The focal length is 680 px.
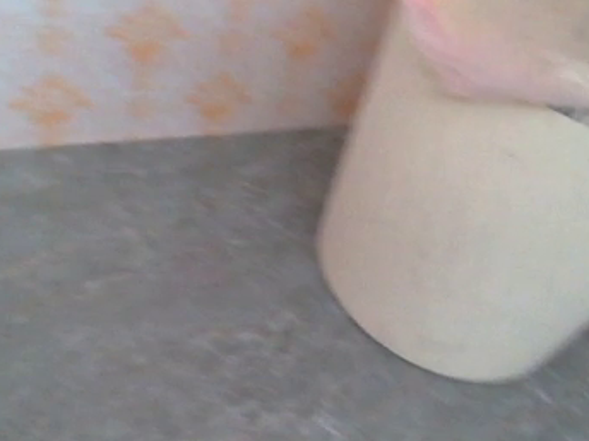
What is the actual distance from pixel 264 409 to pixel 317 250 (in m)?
0.164

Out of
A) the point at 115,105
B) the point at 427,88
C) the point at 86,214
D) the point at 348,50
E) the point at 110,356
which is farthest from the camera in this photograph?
the point at 348,50

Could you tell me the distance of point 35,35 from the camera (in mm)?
491

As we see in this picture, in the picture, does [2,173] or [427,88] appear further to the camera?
[2,173]

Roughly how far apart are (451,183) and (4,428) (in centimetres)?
29.6

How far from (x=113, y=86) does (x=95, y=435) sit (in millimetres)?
288

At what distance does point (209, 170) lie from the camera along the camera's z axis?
0.590 meters

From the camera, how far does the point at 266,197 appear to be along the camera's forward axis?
1.918 ft

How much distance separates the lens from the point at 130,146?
58.3 centimetres

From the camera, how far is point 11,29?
482 millimetres

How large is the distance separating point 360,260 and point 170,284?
0.139m

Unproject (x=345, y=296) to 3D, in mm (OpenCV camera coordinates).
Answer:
(38, 59, 513)

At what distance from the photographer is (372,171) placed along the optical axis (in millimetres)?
461

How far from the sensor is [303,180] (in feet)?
2.028

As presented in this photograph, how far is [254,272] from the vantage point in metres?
0.518

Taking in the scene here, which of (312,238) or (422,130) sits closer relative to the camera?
(422,130)

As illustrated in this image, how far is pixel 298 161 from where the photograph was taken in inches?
25.04

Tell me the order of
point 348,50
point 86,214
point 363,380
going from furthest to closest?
point 348,50
point 86,214
point 363,380

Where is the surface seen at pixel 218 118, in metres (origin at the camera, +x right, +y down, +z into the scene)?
(-0.069, -0.091, 0.623)

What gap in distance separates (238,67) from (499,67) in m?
0.306

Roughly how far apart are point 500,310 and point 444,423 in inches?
3.65

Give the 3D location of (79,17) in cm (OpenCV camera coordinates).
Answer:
(-15.6, -14.6, 49.9)

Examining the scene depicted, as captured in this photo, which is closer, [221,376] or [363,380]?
[221,376]
